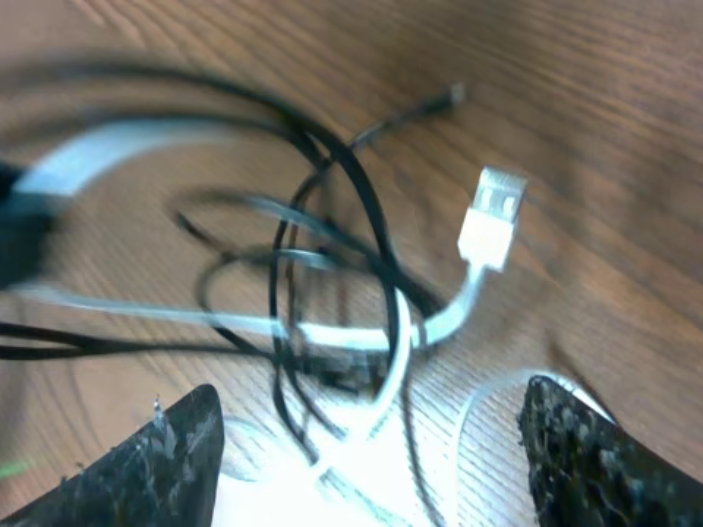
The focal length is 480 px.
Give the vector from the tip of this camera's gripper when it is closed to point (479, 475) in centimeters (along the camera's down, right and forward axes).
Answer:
(6.7, 6.0, 13.1)

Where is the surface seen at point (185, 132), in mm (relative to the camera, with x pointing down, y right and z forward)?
(-94, -119, 342)

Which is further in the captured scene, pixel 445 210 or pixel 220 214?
pixel 220 214

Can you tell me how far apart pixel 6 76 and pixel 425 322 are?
0.468 meters

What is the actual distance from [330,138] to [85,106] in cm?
23.9

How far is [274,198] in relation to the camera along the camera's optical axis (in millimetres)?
301

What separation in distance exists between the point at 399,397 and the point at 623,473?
0.191 metres

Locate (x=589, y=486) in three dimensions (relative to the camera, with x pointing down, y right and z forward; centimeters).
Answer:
(3.0, 3.2, 6.2)

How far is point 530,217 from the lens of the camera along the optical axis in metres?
0.234

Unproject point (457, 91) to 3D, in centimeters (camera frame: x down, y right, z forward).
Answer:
(-9.5, 5.9, 26.0)

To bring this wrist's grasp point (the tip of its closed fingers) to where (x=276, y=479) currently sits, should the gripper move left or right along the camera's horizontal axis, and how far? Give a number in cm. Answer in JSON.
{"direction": "left", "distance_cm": 4.5}

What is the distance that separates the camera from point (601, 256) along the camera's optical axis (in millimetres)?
218

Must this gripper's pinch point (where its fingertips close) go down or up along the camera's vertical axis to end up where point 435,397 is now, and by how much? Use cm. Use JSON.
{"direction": "down", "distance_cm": 3.4}

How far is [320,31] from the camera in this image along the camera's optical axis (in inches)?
12.02

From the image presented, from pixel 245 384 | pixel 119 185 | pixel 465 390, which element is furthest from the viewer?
pixel 119 185

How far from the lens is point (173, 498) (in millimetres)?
75

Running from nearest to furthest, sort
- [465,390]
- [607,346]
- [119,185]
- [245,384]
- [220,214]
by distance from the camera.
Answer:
1. [607,346]
2. [465,390]
3. [245,384]
4. [220,214]
5. [119,185]

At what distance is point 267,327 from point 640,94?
0.764ft

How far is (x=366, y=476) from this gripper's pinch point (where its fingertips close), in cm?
17.3

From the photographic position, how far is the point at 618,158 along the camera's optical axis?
22.1 cm

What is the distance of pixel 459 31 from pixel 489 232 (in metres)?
0.118

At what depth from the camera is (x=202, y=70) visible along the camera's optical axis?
344 millimetres

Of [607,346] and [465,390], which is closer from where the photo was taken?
[607,346]

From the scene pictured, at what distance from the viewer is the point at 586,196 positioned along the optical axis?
0.225 metres

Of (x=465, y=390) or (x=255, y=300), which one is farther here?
(x=255, y=300)

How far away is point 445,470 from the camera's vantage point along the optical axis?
0.233 metres
